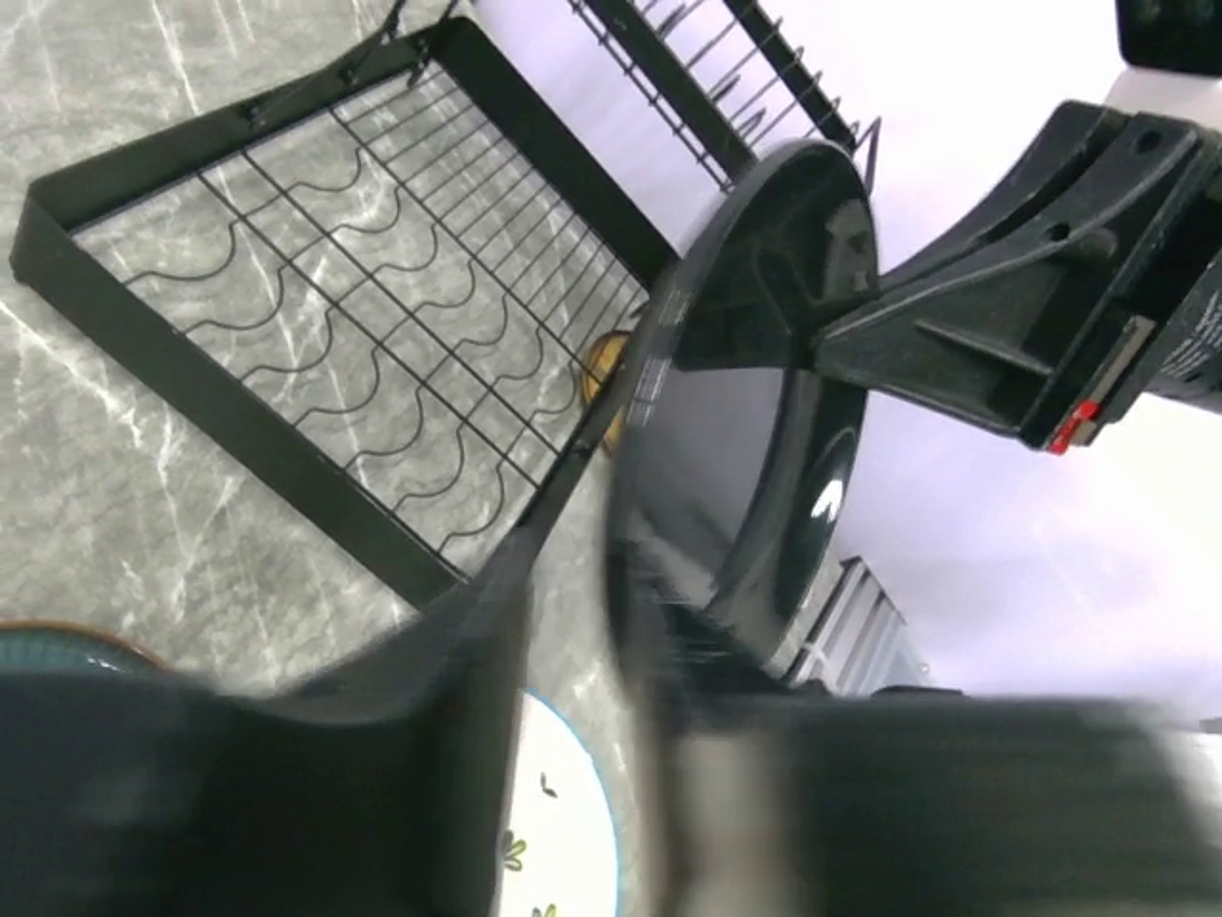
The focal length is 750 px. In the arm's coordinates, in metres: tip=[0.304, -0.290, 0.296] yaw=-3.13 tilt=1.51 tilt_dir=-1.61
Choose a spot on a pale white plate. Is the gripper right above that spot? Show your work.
Pale white plate: at (562, 858)
Going straight down, the gripper lands at: (185, 781)
Gap right in the image ≈ 0.205 m
Gap up in the image ≈ -0.012 m
Image right, in the arm's axes = (cos(yaw), sin(yaw)) = (cos(-3.13), sin(-3.13)) = (-1.000, -0.012)
Image up, in the arm's axes = (-sin(yaw), cos(yaw)) = (0.012, -1.000)
Move = gap right · image right + gap up · image up = 0.205 · (-1.000, -0.012) + (-0.012) · (0.012, -1.000) = (-0.205, 0.010) m
Goal = tip + move = (0.304, -0.290) + (-0.205, 0.010) = (0.099, -0.280) m
Length of the move = √((-0.205)² + 0.010²) = 0.205 m
Lined up (within 0.02 m)? 0.205 ≥ 0.02, so no
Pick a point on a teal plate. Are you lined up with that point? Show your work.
Teal plate: at (31, 644)
Going straight down, the gripper lands at: (185, 781)
Gap right in the image ≈ -0.076 m
Gap up in the image ≈ 0.039 m
Image right, in the arm's axes = (cos(yaw), sin(yaw)) = (cos(-3.13), sin(-3.13)) = (-1.000, -0.012)
Image up, in the arm's axes = (-sin(yaw), cos(yaw)) = (0.012, -1.000)
Move = gap right · image right + gap up · image up = -0.076 · (-1.000, -0.012) + 0.039 · (0.012, -1.000) = (0.076, -0.038) m
Goal = tip + move = (0.304, -0.290) + (0.076, -0.038) = (0.380, -0.328) m
Length of the move = √(0.076² + (-0.038)²) = 0.085 m
Lined up (within 0.02 m)? 0.085 ≥ 0.02, so no
